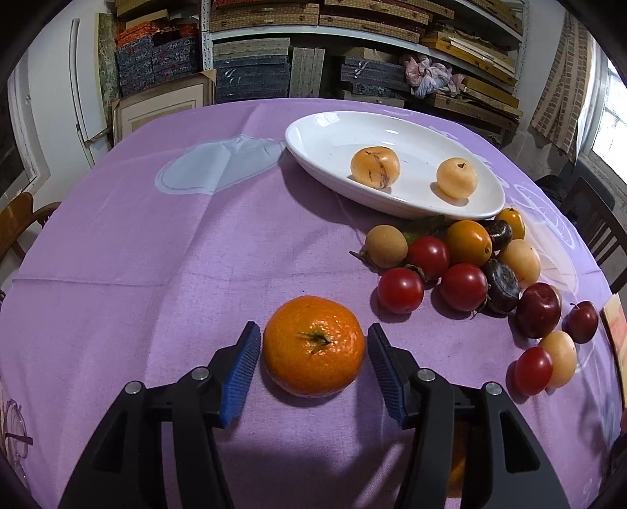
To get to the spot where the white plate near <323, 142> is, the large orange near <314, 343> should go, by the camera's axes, 1.1 cm right, 18.2 cm up and 18.0 cm forward.
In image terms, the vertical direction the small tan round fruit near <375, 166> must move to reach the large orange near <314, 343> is down.
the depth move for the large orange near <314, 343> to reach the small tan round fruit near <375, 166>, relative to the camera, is farther
